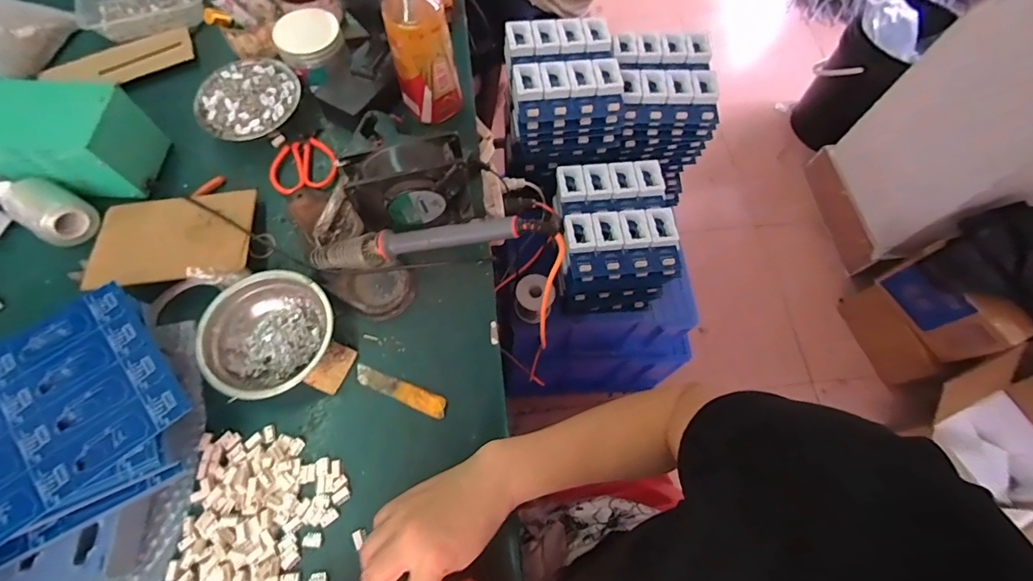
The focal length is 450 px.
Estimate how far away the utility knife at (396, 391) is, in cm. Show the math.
Edges: (356, 374), (445, 410)
Physical size parallel to the image plane ≈ 9.9 cm
Size in pixels = √((445 − 356)² + (410 − 374)²) = 96 px
Depth = focal length × physical size ÷ size in pixels = 450 × 9.9 ÷ 96 = 46.4 cm
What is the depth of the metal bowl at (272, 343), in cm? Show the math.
Edges: (196, 334), (333, 334)
Physical size parallel to the image plane ≈ 14.0 cm
Size in pixels = 333 − 196 = 137 px
Depth = focal length × physical size ÷ size in pixels = 450 × 14.0 ÷ 137 = 46.0 cm
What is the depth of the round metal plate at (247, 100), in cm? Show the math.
Edges: (193, 99), (300, 98)
Physical size parallel to the image plane ≈ 13.5 cm
Size in pixels = √((300 − 193)² + (99 − 98)²) = 107 px
Depth = focal length × physical size ÷ size in pixels = 450 × 13.5 ÷ 107 = 56.8 cm
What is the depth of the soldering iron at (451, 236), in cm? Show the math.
Edges: (312, 264), (554, 218)
Physical size parallel to the image plane ≈ 22.0 cm
Size in pixels = √((554 − 312)² + (264 − 218)²) = 246 px
Depth = focal length × physical size ÷ size in pixels = 450 × 22.0 ÷ 246 = 40.2 cm
